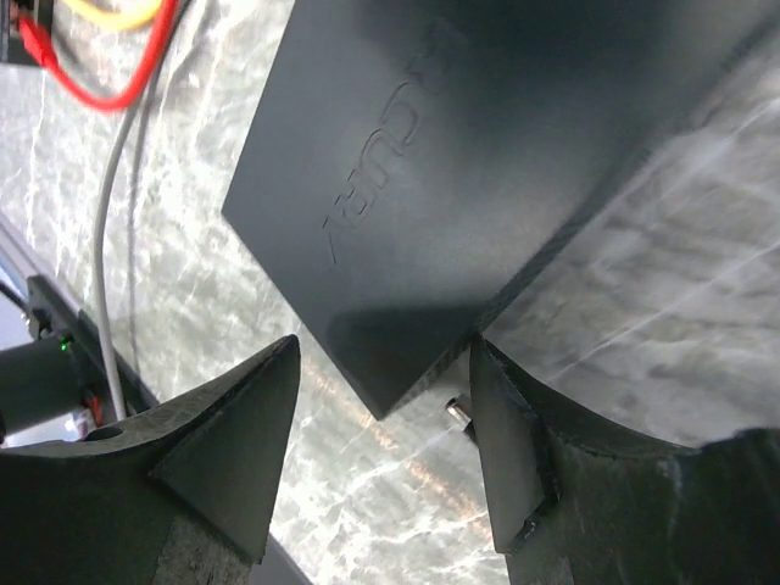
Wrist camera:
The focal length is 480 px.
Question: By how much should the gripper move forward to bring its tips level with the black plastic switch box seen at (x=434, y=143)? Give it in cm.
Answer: 2.2 cm.

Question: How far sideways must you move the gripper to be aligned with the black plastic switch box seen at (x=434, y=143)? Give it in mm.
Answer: Right: 14 mm.

